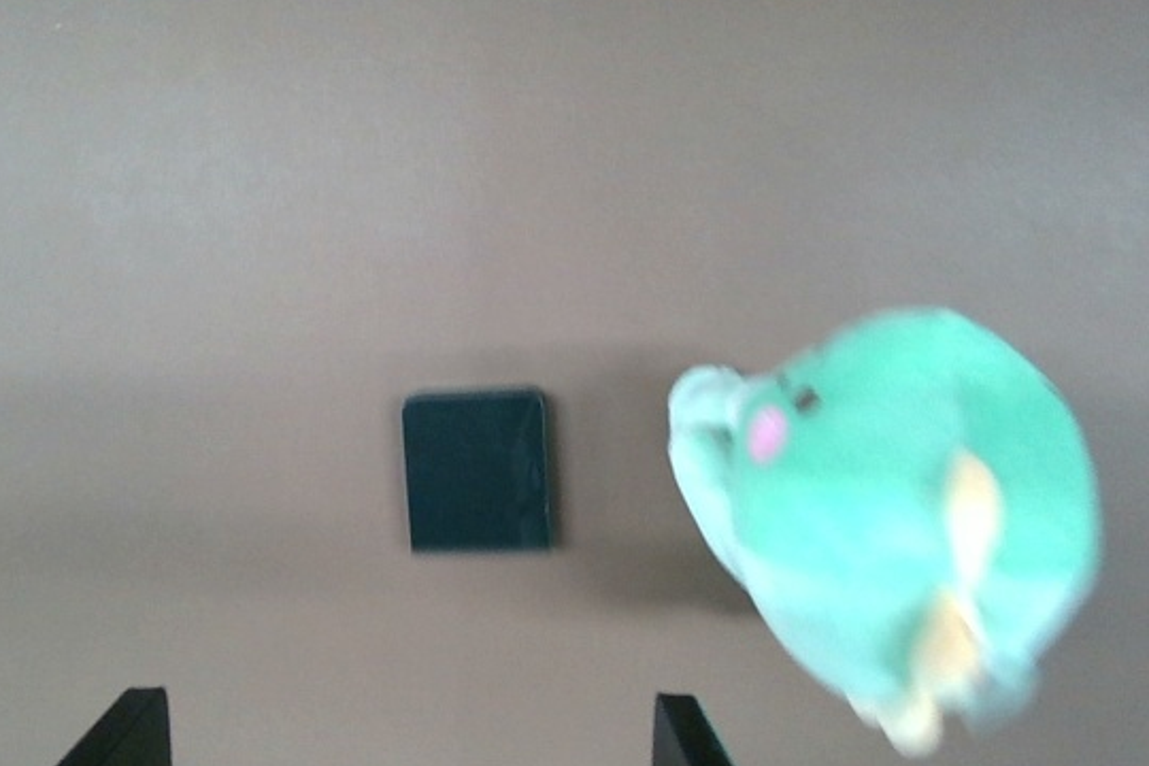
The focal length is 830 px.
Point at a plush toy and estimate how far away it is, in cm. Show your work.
Location: (890, 490)
Endpoints: (750, 592), (1078, 428)
Size in pixels = √((1078 − 750)² + (592 − 428)²) = 367 px
True size ≈ 10.5 cm
Depth = focal length × true size / size in pixels = 830 × 10.5 / 367 = 23.7 cm
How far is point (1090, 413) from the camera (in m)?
0.378
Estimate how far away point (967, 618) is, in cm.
22.2
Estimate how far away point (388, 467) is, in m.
0.431
